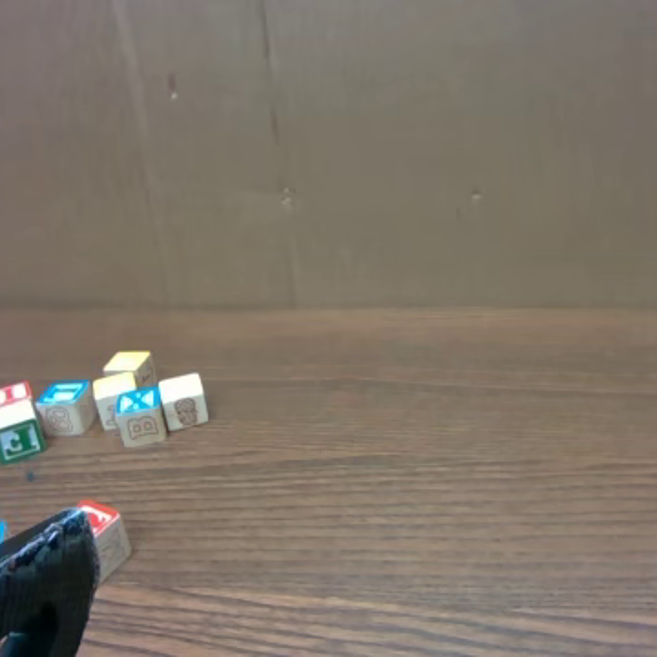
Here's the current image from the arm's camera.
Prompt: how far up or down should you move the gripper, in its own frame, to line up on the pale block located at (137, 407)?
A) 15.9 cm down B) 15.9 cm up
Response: A

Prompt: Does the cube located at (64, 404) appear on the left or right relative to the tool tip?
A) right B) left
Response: B

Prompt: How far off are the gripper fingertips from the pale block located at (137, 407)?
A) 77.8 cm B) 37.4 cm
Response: B

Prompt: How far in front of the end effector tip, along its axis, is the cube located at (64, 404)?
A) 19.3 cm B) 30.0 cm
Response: B

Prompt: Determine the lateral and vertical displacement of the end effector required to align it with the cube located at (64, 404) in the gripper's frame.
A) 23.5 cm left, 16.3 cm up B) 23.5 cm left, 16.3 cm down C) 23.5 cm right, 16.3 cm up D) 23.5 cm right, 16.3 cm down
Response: B

